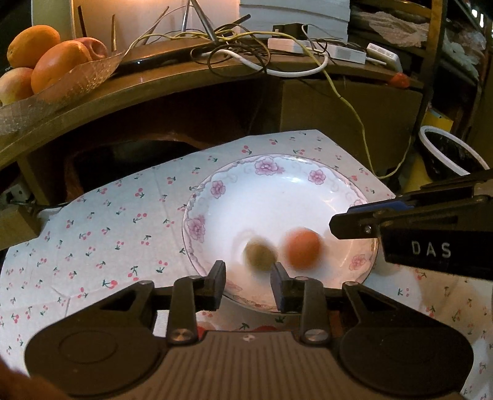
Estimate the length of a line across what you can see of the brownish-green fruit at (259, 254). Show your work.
Physical size ≈ 2.5 cm
Edges: (250, 265), (269, 245)
Apparent size = √((269 − 250)² + (265 − 245)²) = 28 px
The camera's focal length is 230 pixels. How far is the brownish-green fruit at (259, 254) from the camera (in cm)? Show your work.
Distance from the camera = focal length × physical size / apparent size = 230 × 2.5 / 28 = 20.5 cm
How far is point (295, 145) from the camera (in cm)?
32.8
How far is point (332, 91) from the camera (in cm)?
32.7
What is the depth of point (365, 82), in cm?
35.0
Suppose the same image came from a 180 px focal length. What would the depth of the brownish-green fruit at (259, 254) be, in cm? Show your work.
Distance from the camera = focal length × physical size / apparent size = 180 × 2.5 / 28 = 16.1 cm
